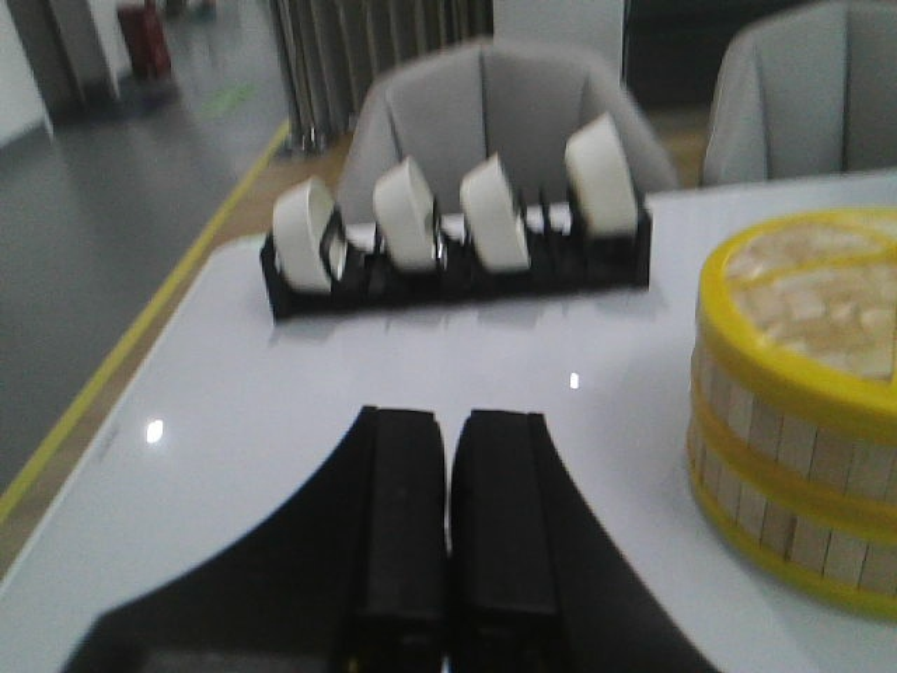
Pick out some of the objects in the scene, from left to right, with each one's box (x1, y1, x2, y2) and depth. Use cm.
- black rack: [261, 195, 652, 321], 73.3 cm
- white cup: [272, 177, 346, 293], 69.9 cm
- gray chair: [336, 39, 677, 223], 102.9 cm
- white cup: [373, 157, 436, 272], 69.9 cm
- white cup: [460, 154, 530, 272], 68.8 cm
- white cup: [565, 114, 638, 237], 68.1 cm
- round yellow wooden basket: [687, 209, 897, 620], 37.3 cm
- gray chair: [702, 1, 897, 185], 101.9 cm

